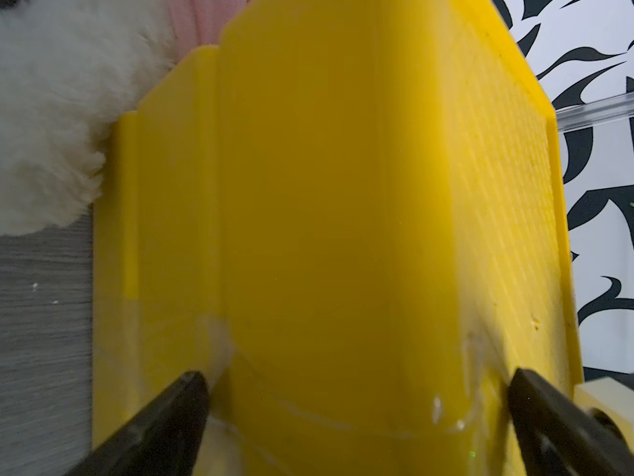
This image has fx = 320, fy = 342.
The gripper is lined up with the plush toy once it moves 134 millimetres left and 66 millimetres up.
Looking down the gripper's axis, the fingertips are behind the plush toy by 65 millimetres.
